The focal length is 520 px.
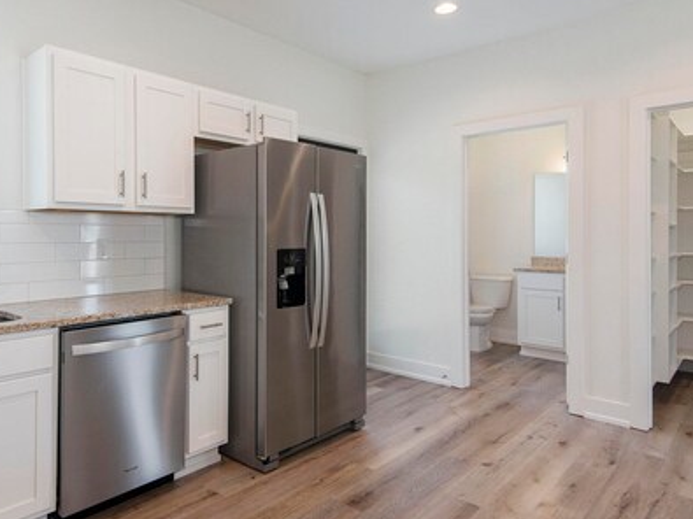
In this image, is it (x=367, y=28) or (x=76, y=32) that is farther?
(x=367, y=28)

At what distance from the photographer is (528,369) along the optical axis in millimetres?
5228

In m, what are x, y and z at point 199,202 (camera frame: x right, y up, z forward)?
(-0.90, 0.35, 3.05)

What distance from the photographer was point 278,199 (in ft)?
9.32

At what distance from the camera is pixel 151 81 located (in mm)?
2725

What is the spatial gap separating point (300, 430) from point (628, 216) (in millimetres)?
2553

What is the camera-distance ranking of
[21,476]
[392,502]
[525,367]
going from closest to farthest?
1. [21,476]
2. [392,502]
3. [525,367]

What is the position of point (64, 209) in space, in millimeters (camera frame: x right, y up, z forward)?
(-1411, 249, 2445)

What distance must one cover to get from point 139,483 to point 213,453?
22.0 inches

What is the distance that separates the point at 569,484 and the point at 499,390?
5.32 ft

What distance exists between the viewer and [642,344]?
3.70 metres

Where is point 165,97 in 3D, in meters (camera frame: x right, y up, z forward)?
(-1.02, 0.91, 2.80)

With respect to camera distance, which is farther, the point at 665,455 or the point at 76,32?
the point at 665,455

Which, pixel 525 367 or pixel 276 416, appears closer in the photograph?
pixel 276 416

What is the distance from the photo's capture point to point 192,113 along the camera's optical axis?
116 inches

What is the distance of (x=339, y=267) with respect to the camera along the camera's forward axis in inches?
130

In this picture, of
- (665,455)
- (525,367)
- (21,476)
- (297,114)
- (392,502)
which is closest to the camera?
(21,476)

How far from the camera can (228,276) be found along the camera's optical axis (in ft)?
9.71

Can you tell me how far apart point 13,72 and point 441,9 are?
270 cm

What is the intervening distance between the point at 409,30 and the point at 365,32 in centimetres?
32

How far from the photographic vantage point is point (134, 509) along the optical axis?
2.41m

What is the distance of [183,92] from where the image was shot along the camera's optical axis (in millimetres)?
2886

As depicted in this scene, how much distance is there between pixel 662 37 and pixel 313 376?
309 centimetres
